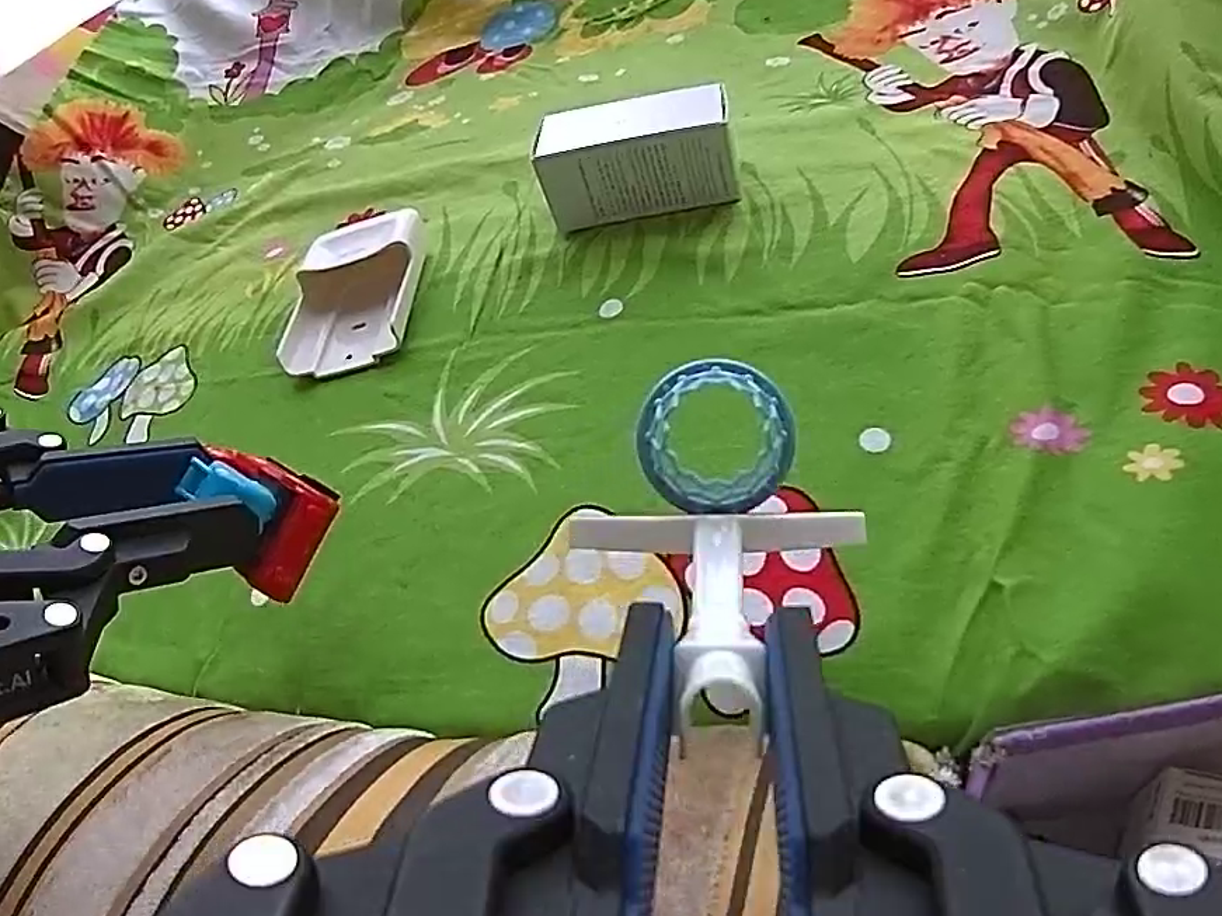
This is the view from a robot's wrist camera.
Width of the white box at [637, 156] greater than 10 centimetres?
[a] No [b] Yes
[a] No

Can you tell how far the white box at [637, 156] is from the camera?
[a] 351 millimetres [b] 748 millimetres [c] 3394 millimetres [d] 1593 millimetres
[a] 351 millimetres

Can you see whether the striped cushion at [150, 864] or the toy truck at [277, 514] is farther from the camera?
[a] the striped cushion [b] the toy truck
[b] the toy truck

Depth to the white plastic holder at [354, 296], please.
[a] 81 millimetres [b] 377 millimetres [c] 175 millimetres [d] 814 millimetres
[b] 377 millimetres

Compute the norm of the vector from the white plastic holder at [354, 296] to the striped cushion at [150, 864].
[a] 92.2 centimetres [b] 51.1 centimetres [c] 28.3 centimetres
[c] 28.3 centimetres

